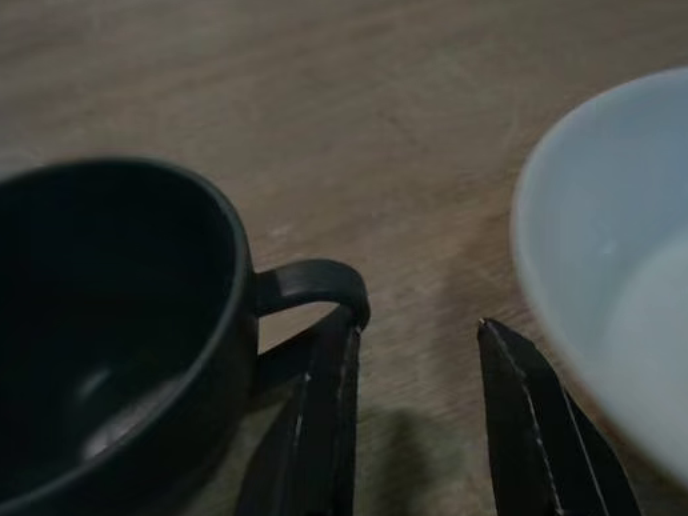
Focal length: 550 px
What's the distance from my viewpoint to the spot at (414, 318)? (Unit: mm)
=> 176 mm
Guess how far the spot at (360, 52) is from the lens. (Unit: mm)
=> 311 mm
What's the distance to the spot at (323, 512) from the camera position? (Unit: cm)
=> 6.5 cm
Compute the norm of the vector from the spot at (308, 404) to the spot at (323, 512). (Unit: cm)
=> 1.8 cm
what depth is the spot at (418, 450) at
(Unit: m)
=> 0.142 m
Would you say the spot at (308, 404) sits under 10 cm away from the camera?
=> yes
